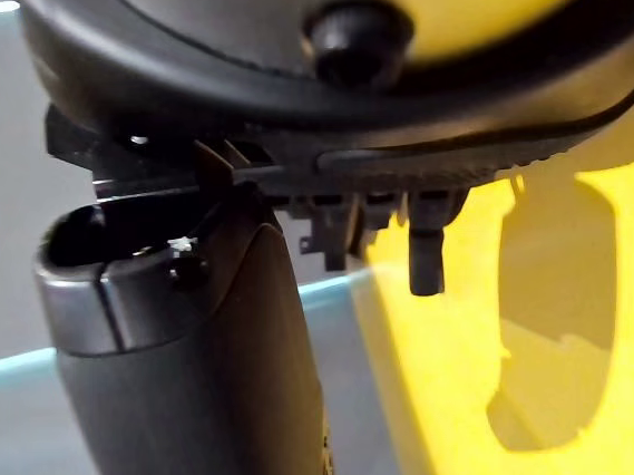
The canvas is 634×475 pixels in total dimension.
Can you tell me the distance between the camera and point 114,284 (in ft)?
0.150

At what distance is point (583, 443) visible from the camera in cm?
12.4

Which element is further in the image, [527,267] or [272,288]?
[527,267]

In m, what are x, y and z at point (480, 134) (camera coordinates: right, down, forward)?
(0.028, -0.018, 0.058)

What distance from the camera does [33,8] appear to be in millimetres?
47

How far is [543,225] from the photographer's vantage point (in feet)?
0.409

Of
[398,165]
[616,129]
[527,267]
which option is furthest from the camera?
[527,267]

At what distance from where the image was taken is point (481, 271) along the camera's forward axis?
161 mm

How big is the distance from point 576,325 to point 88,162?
0.511 ft

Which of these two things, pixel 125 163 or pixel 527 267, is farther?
pixel 527 267

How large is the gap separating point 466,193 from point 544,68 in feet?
0.163

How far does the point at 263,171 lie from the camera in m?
0.072

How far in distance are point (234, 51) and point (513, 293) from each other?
146mm

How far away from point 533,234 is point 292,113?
0.387ft

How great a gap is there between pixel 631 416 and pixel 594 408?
14 mm

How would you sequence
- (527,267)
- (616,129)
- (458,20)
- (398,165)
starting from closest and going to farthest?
(458,20) → (398,165) → (616,129) → (527,267)

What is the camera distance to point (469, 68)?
51 mm

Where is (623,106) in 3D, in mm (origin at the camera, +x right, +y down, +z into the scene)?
(55, -24, 60)

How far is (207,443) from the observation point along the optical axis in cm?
5.5

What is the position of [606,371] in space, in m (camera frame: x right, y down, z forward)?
(0.099, 0.046, 0.111)

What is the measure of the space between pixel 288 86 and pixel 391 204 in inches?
2.00

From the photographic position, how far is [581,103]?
0.181 feet

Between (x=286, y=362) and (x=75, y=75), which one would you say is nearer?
(x=75, y=75)
